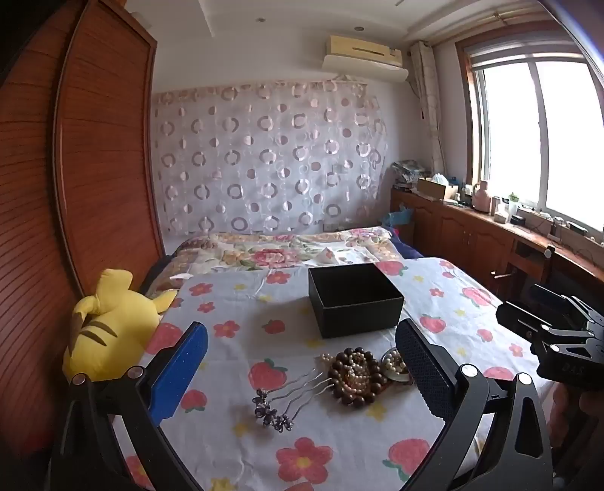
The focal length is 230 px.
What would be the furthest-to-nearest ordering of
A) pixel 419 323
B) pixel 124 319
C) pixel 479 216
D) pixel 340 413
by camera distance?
pixel 479 216 → pixel 124 319 → pixel 419 323 → pixel 340 413

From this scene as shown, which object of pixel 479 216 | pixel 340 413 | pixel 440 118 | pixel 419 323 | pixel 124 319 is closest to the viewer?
pixel 340 413

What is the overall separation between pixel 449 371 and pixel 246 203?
7.245 feet

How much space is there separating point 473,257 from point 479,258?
0.210 ft

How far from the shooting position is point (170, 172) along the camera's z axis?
1863 millimetres

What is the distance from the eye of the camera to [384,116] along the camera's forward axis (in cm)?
197.1

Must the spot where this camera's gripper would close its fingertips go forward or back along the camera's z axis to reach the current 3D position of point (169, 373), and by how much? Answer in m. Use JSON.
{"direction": "back", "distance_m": 0.063}

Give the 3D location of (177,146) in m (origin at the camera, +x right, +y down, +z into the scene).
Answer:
(-1.171, -1.037, 1.782)

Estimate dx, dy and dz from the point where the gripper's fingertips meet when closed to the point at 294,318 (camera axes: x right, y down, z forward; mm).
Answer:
(-11, 67, 244)

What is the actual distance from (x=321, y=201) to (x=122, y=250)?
5.937 feet

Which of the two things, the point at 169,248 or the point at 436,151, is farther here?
the point at 169,248

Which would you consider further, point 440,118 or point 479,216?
point 440,118

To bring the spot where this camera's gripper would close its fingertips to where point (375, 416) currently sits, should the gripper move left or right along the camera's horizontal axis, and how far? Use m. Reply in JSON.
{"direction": "right", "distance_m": 0.081}

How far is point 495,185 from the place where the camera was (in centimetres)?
138.0

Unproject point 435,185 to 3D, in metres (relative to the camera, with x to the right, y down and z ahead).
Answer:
(1.122, -0.600, 1.649)

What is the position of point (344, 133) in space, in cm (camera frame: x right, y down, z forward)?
(40.9, -118.4, 199.0)

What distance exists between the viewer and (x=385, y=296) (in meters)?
0.380

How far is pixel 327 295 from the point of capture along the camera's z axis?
0.424 metres

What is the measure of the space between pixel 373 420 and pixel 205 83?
250.2 cm

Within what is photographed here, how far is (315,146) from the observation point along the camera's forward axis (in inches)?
79.18

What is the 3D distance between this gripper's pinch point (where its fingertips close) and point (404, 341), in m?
0.060

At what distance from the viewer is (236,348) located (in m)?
0.309

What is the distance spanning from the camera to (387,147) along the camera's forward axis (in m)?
2.108

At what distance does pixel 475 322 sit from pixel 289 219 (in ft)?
6.710

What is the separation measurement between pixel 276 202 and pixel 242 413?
2085mm

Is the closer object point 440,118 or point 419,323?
point 419,323

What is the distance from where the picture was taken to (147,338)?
1.731 ft
